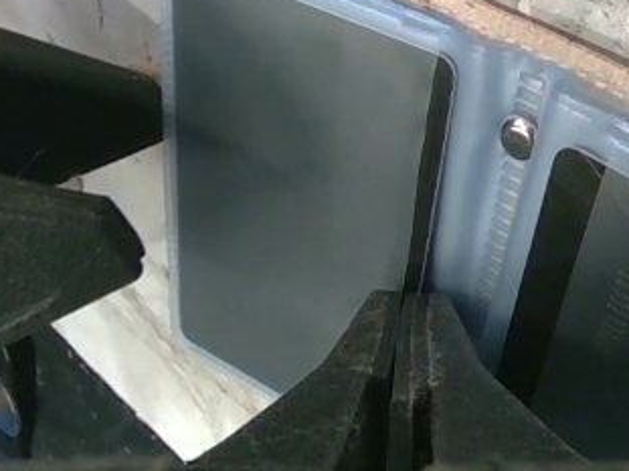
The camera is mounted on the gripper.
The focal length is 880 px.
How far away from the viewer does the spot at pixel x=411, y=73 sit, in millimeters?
130 millimeters
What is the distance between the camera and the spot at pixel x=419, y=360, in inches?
4.3 inches
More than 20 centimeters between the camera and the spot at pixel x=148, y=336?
Yes
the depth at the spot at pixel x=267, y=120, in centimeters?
15.5 centimeters
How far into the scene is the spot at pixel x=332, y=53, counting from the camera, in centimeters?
13.9 centimeters
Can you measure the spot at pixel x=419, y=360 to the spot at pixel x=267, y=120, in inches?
2.5 inches
